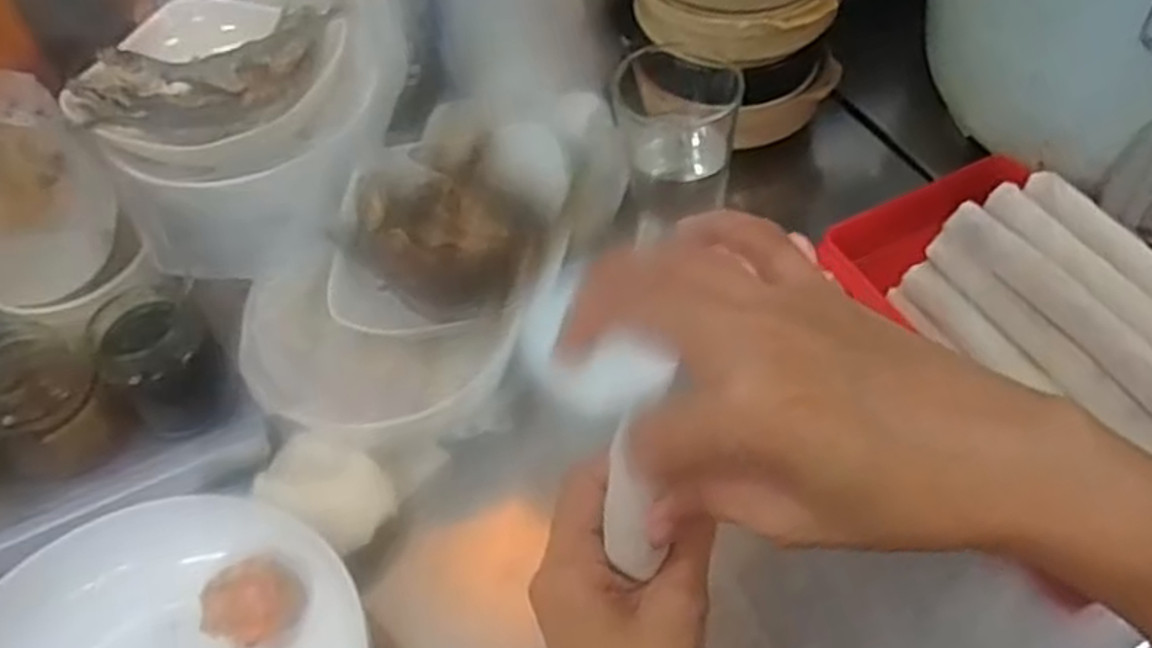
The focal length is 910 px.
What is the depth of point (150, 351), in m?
0.56
